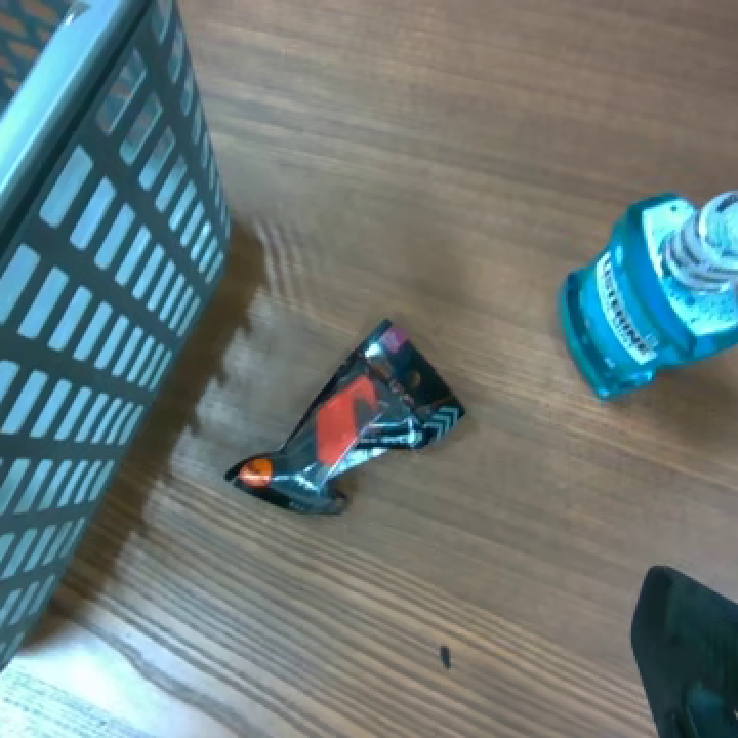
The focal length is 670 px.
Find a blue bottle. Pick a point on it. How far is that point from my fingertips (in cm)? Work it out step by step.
Where the fingertips would meet: pixel (298, 605), depth ≈ 9.5 cm
Blue bottle: pixel (652, 300), depth ≈ 29.2 cm
Forward = object depth - fingertip depth = 29.2 - 9.5 = 19.7 cm
Right of the fingertips ≈ 15.5 cm
Down from the fingertips ≈ -6.5 cm
Total distance = √(forward² + right² + down²) = √(19.7² + 15.5² + (-6.5)²) = 25.9 cm
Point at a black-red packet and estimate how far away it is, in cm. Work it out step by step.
Pixel: (388, 408)
Edge pixels: (281, 505), (429, 363)
Size in pixels = √((429 - 281)² + (505 - 363)²) = 205 px
Physical size ≈ 12.4 cm
Distance from the camera = focal length × physical size / size in pixels = 670 × 12.4 / 205 = 40.5 cm
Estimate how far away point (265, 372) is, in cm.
43.7
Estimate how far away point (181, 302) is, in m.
0.368
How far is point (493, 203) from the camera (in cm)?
44.0
